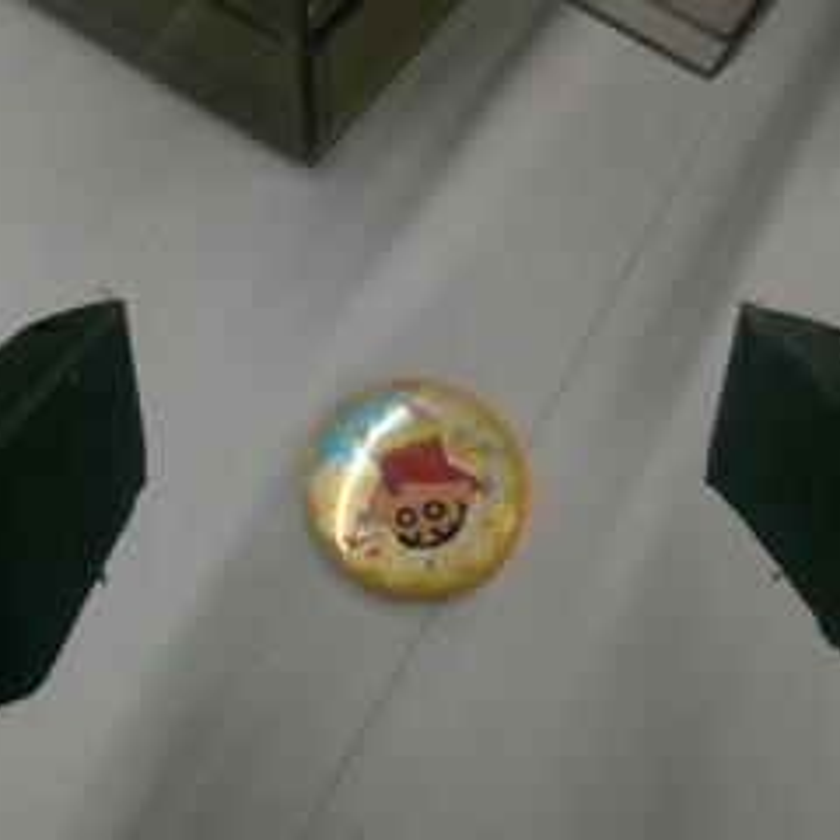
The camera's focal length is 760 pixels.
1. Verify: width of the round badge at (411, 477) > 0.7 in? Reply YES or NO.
YES
